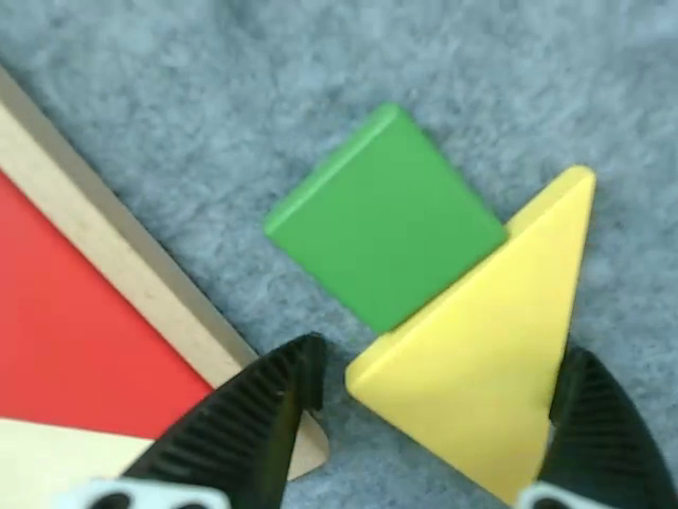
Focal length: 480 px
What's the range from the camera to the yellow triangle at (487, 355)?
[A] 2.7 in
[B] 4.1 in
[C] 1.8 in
[B]

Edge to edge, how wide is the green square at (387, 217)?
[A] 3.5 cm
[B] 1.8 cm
[A]

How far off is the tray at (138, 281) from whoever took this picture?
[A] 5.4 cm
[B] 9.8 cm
[B]

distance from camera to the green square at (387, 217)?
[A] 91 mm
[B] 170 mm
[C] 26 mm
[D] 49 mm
[A]

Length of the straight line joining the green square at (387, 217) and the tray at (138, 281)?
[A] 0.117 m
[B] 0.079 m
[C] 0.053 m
[C]

